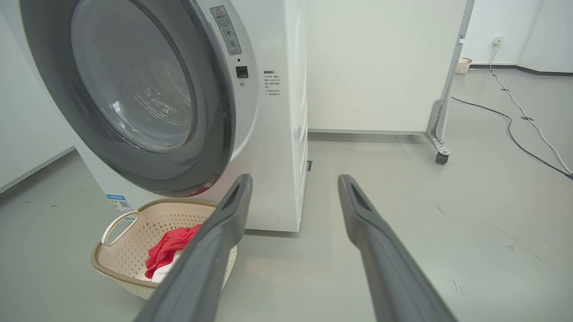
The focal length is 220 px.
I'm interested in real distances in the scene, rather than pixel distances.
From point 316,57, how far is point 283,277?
34.56 inches

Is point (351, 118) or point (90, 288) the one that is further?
point (351, 118)

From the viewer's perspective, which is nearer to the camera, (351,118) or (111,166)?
(111,166)

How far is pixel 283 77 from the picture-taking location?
0.399 meters

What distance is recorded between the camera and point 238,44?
1.287 feet

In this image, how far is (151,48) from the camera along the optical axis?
1.376 ft

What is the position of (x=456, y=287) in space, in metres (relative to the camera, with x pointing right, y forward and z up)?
(0.397, 0.495, -0.256)

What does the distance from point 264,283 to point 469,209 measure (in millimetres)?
686

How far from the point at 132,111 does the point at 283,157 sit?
1.255 feet

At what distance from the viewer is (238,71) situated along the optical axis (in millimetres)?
419

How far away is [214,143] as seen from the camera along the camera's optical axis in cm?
37.6

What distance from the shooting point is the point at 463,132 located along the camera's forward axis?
3.777 feet

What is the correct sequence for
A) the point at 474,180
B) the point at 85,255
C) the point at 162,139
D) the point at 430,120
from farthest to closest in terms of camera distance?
the point at 430,120 → the point at 474,180 → the point at 85,255 → the point at 162,139

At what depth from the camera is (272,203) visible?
1.918 feet

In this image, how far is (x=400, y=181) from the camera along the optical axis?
2.788 feet

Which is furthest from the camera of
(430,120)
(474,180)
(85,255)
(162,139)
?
(430,120)

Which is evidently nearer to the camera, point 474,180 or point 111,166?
point 111,166

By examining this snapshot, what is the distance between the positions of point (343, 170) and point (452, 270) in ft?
1.674

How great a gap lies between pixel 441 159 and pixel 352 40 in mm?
623

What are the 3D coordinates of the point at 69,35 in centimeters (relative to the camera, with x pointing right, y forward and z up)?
(-42.4, 39.7, 28.1)

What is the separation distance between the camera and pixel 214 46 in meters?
0.288

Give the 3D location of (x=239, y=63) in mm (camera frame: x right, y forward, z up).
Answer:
(-90, 411, 218)

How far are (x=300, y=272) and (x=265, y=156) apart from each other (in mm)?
314
